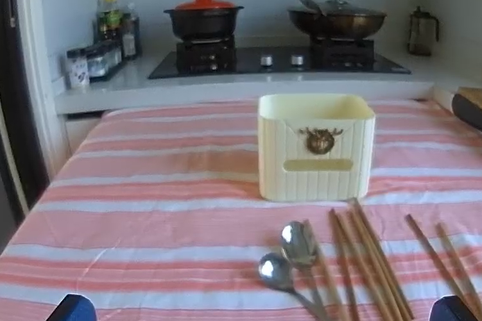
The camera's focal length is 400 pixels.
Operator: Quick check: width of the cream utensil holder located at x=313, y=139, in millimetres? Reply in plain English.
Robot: To fit around the cream utensil holder located at x=313, y=139, the fingers should spread 157 mm.
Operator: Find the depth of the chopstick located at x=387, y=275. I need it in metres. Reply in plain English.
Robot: The z-distance from the camera to the chopstick located at x=387, y=275 is 0.422 m.
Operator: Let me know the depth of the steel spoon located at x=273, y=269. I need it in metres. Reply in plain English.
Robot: The estimated depth of the steel spoon located at x=273, y=269 from the camera is 0.412 m.
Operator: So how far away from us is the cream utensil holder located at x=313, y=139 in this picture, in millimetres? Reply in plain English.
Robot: Measured from the camera, the cream utensil holder located at x=313, y=139 is 522 mm away.
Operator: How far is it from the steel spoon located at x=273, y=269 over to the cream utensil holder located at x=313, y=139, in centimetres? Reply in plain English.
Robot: A straight line from the steel spoon located at x=273, y=269 to the cream utensil holder located at x=313, y=139 would be 19.5 cm long.
